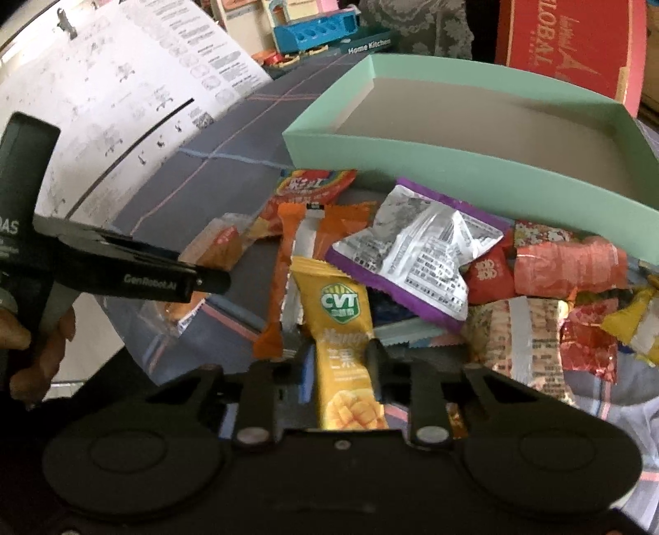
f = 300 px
The purple-edged silver bag located at (416, 255) lies at roughly 16.7 cm from the camera.
distance from the purple-edged silver bag located at (416, 255) to the yellow mango packet located at (346, 338) is roughly 6.1 cm
Measured from the camera, the yellow mango packet located at (346, 338) is 14.4 cm away.
Seen from the camera, the surface at (176, 229) lies at a depth of 30.3 cm.
Measured from the camera, the closer of the surface at (300, 237) and the surface at (499, 332) is the surface at (499, 332).
